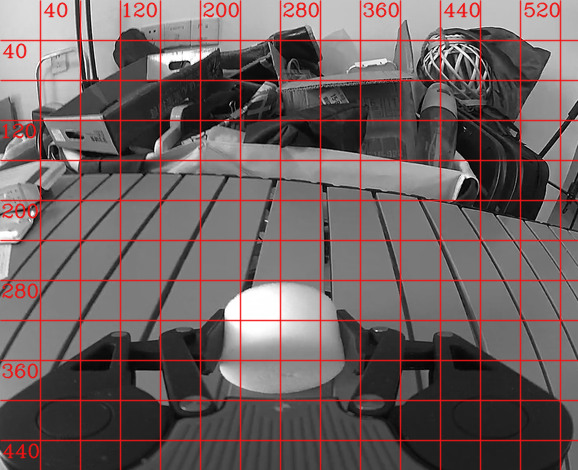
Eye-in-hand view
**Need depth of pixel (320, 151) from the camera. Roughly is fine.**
38 cm.

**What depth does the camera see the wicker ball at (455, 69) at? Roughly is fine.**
58 cm.

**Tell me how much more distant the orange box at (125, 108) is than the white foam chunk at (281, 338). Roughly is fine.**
27 cm.

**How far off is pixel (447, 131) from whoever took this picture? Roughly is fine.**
44 cm.

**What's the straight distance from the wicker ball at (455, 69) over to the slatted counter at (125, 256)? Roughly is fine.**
79 cm.

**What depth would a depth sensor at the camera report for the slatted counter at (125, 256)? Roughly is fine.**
24 cm.

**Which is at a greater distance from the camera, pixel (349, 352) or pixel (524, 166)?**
Pixel (524, 166).

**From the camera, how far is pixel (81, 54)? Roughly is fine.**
51 cm.

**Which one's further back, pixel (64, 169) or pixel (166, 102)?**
Pixel (166, 102).

